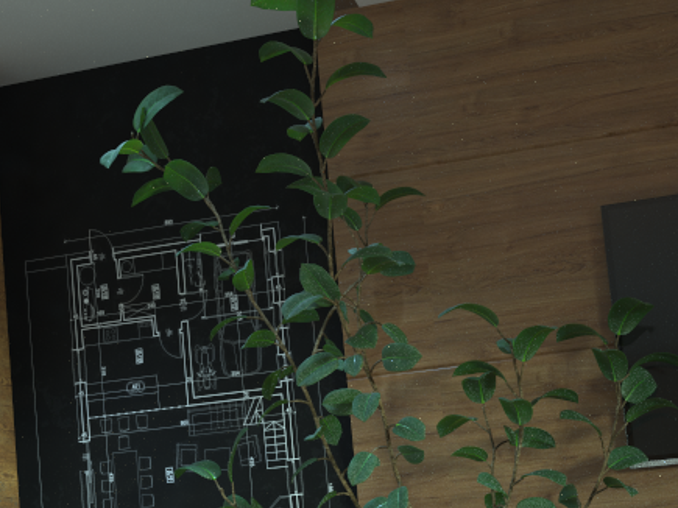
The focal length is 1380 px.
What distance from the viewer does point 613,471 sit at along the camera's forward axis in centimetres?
597

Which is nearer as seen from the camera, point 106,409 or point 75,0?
point 75,0

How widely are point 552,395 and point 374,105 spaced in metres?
1.76

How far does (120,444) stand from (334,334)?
3.90 ft

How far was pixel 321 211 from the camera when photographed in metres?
5.05

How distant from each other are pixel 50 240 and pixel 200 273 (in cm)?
83

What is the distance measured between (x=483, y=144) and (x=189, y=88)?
153 cm

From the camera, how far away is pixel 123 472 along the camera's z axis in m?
6.63

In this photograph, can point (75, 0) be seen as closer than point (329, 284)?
No

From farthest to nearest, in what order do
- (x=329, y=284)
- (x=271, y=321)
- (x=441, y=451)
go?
(x=271, y=321), (x=441, y=451), (x=329, y=284)

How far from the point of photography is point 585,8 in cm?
641

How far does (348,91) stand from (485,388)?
5.64 feet

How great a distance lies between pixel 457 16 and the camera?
655cm

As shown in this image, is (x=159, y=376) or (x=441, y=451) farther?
(x=159, y=376)

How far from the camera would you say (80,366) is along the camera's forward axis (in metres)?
6.80

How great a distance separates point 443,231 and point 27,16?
2124 mm

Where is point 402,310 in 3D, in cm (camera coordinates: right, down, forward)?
(29, 26, 634)

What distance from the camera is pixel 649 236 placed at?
19.9 feet

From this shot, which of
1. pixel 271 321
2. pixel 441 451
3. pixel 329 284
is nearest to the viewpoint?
pixel 329 284

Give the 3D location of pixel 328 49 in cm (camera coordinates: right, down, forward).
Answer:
(-5, -95, 669)

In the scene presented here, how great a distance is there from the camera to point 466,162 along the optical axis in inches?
252

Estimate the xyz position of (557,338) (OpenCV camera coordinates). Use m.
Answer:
(0.95, 0.37, 6.03)

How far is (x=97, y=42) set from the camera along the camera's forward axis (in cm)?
679
